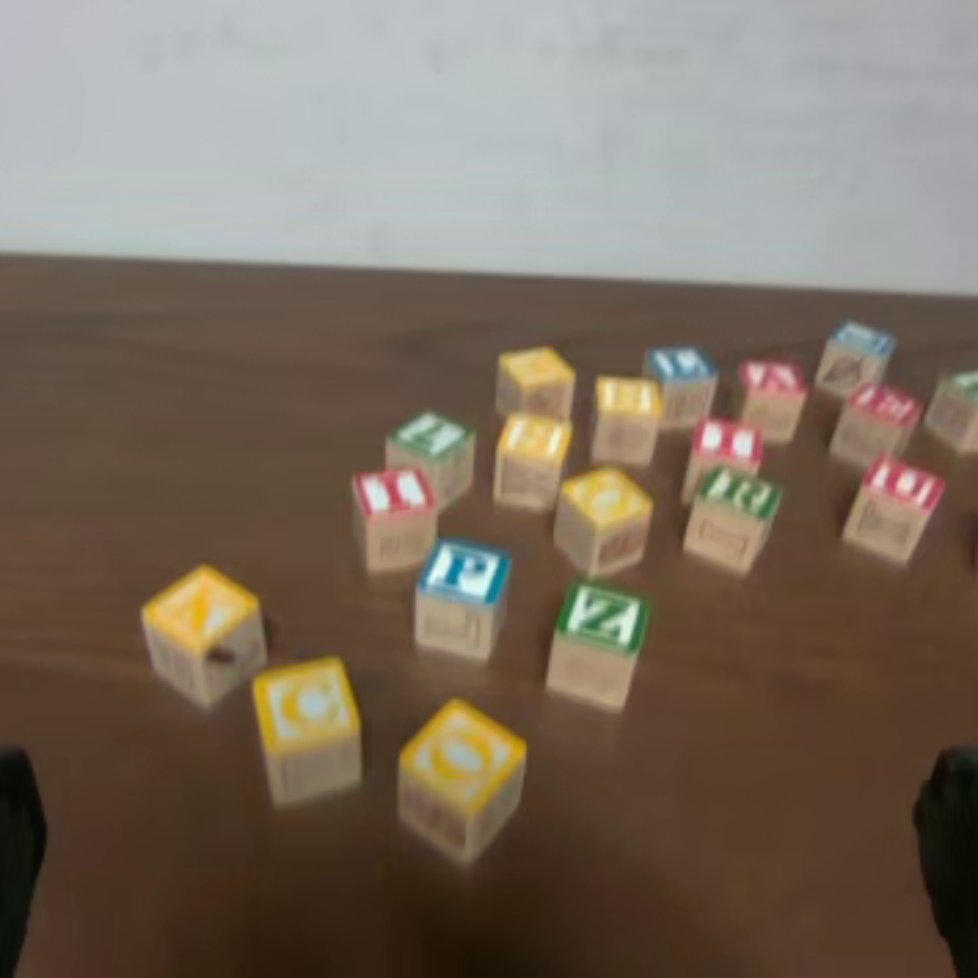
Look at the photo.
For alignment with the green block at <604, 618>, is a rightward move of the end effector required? Yes.
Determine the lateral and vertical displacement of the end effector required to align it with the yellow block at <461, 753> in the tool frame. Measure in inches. 0.1 in to the left, 4.8 in down.
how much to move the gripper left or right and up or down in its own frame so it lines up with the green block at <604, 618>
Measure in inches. 1.9 in to the right, 4.4 in down.
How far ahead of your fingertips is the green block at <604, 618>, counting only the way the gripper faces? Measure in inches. 7.6 in.
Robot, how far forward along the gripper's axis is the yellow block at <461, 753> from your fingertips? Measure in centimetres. 13.8 cm.
